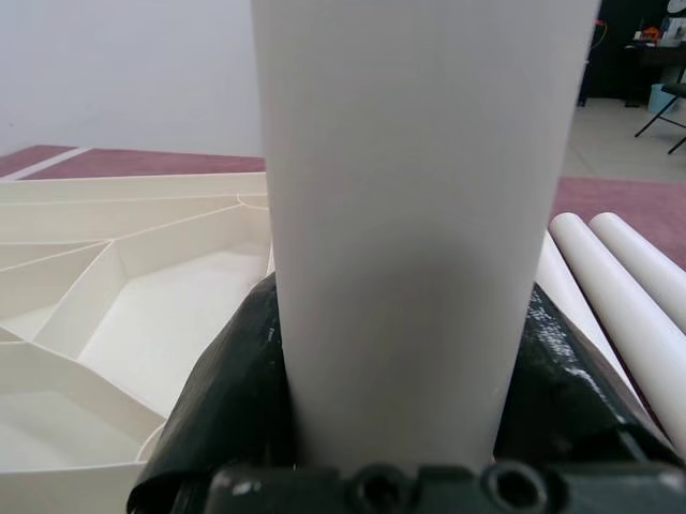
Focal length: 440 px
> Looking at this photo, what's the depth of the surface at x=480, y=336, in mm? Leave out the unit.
55
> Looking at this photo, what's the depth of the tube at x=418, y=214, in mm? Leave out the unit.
51
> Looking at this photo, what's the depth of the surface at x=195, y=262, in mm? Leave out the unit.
282
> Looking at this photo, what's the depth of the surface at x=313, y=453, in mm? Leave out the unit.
66
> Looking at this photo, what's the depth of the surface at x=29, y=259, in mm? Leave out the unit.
239
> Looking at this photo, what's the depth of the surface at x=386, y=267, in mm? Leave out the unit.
52
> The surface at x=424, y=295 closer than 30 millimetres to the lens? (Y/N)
N
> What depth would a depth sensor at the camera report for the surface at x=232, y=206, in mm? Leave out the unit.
308
